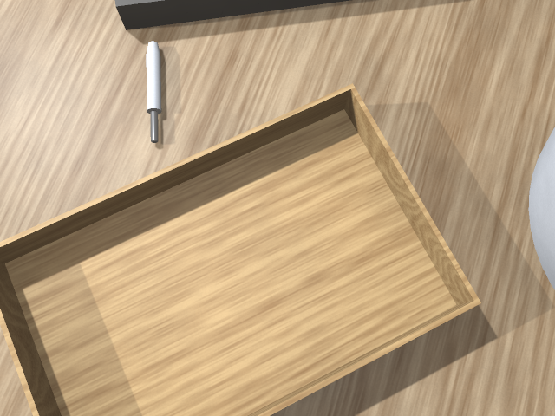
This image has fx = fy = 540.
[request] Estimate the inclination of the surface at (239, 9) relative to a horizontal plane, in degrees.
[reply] 90°
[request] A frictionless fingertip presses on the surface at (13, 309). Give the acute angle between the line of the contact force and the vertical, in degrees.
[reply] 90°
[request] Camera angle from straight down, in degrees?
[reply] 15°
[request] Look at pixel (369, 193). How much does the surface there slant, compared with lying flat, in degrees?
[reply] 0°
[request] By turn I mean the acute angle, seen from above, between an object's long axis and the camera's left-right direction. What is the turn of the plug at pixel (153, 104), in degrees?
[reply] 86°
